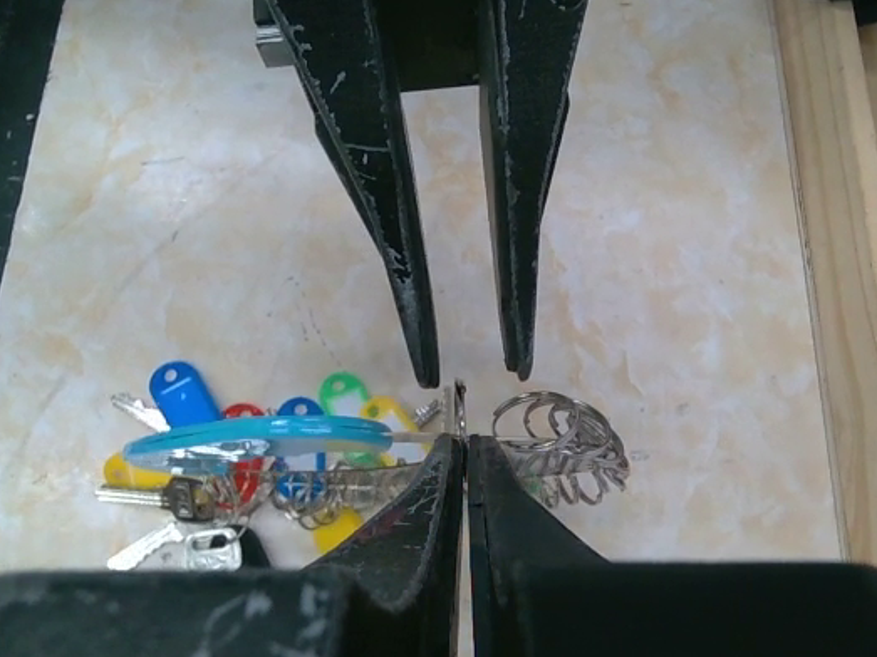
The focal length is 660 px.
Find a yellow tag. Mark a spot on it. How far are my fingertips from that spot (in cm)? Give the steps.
Where the fingertips would meet: at (471, 450), depth ~ 14.9 cm
Yellow tag: at (113, 471), depth ~ 28.6 cm
Ahead = object depth - fingertip depth = 28.6 - 14.9 = 13.7 cm
Right of the fingertips ~ -16.1 cm
Down from the fingertips ~ 2.9 cm
Straight-line distance = sqrt(ahead**2 + right**2 + down**2) = sqrt(13.7**2 + (-16.1)**2 + 2.9**2) = 21.3 cm
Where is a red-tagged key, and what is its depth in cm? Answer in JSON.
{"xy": [247, 481], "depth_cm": 29.0}
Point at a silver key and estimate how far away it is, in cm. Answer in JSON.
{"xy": [155, 540], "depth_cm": 28.3}
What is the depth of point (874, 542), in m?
0.336
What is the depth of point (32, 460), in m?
0.281
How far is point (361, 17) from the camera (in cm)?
10.9
